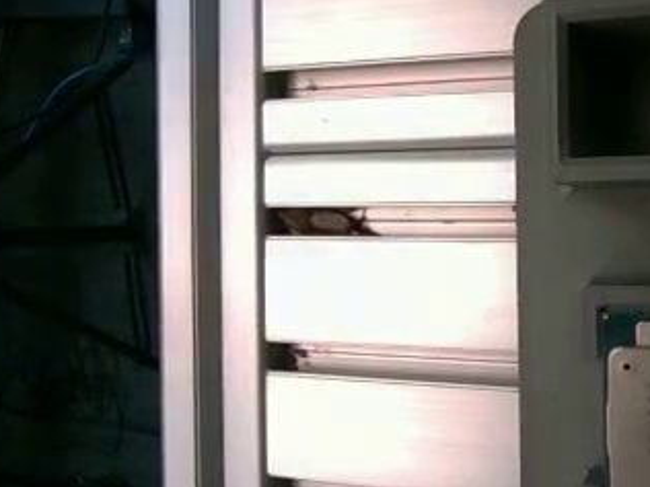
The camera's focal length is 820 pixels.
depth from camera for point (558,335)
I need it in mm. 205 millimetres
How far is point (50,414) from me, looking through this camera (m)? 1.427 metres
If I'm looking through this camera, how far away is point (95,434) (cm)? 140.5 centimetres
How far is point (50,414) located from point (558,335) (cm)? 134.9 centimetres
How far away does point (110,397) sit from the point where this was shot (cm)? 139.4 centimetres
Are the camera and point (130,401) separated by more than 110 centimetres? Yes
